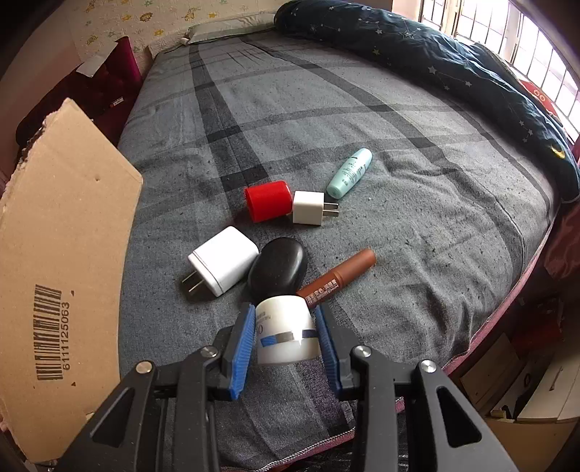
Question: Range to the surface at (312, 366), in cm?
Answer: I'd estimate 14.5 cm.

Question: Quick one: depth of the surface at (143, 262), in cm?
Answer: 19.6 cm or so.

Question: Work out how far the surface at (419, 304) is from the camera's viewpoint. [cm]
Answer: 16.2 cm.

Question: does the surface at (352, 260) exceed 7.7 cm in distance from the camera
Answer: Yes.

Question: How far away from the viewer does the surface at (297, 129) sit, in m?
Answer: Looks like 0.295 m.

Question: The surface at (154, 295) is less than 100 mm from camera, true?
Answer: No.

